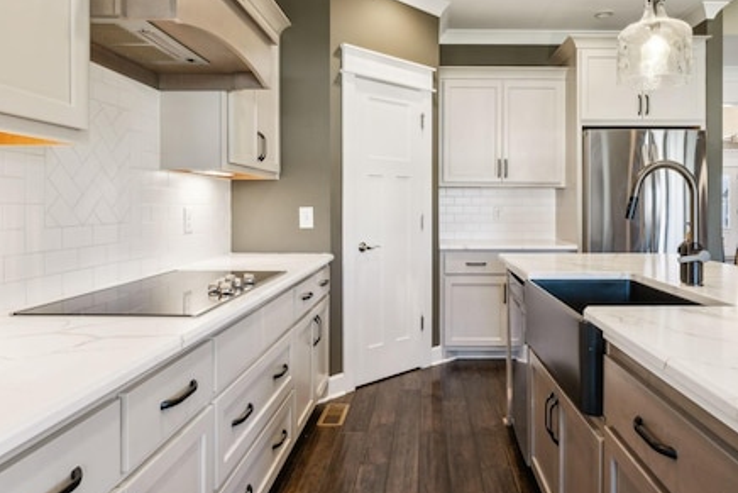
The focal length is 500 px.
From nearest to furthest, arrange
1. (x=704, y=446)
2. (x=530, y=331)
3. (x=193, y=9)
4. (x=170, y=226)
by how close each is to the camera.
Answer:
(x=704, y=446) → (x=193, y=9) → (x=530, y=331) → (x=170, y=226)

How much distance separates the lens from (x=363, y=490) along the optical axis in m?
2.15

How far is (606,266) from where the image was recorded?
2.07 meters

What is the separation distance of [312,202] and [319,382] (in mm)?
1026

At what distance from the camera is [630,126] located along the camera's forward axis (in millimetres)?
3510

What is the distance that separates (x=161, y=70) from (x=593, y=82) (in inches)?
114

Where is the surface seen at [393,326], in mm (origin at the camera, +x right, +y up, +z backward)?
(183, -528, -3419)

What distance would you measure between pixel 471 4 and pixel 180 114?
236cm

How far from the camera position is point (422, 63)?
11.4 ft

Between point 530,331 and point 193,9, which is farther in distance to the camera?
point 530,331

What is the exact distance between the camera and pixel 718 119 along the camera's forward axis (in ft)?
11.4

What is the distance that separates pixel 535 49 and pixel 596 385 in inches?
143

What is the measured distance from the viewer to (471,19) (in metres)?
3.86

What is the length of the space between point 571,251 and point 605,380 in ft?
8.79

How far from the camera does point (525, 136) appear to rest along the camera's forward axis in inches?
153

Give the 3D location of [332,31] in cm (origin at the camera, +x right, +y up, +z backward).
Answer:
(-21, 131, -302)

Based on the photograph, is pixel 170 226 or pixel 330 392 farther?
pixel 330 392

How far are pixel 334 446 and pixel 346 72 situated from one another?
6.89 ft

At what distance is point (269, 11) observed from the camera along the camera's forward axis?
2.54m

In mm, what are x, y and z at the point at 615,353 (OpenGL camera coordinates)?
(590, -253, -1150)

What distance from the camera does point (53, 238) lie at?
1.73 meters

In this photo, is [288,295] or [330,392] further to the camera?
[330,392]

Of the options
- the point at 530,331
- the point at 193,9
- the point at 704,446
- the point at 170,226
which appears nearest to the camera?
the point at 704,446
